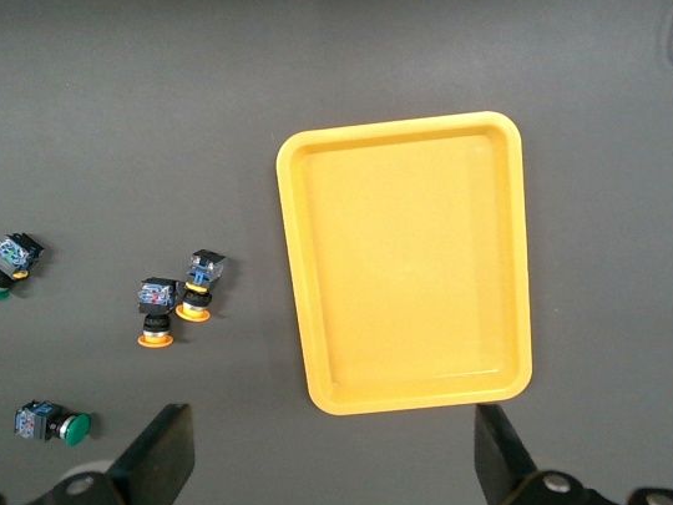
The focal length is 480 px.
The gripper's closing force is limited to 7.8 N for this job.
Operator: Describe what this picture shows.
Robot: An empty yellow tray lies on a grey surface to the right of four small black components with orange or green round ends, with two dark gripper fingers at the bottom edge.
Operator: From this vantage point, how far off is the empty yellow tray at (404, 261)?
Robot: 56.9 centimetres
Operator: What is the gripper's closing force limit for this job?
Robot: 7.8 N
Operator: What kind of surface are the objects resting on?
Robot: A plain grey surface
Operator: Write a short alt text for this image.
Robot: Gripper view of a yellow tray and four small capped parts on a grey surface.
